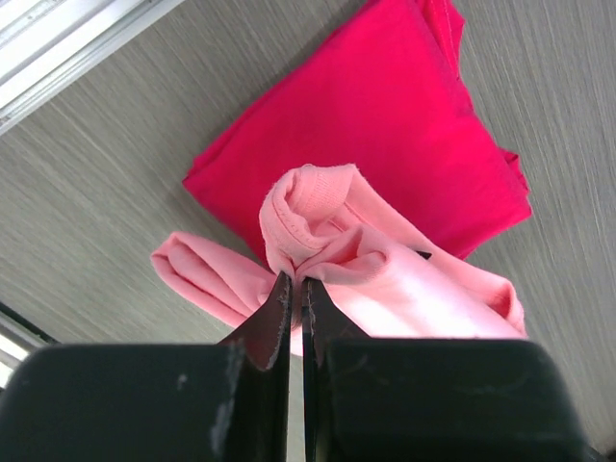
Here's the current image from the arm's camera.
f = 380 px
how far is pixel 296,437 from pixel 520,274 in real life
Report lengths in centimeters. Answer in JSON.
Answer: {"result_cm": 40.4}
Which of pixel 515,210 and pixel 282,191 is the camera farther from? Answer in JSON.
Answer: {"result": "pixel 515,210"}
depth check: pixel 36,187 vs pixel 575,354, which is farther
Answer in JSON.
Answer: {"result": "pixel 575,354"}
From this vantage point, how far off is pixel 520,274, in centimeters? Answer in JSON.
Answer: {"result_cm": 41.8}
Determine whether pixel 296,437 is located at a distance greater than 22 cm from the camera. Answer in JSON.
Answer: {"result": false}
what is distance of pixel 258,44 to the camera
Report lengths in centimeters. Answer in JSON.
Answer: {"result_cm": 26.3}
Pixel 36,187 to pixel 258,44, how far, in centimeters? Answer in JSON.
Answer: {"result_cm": 18.5}
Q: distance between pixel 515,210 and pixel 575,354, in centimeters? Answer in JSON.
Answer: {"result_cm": 30.5}
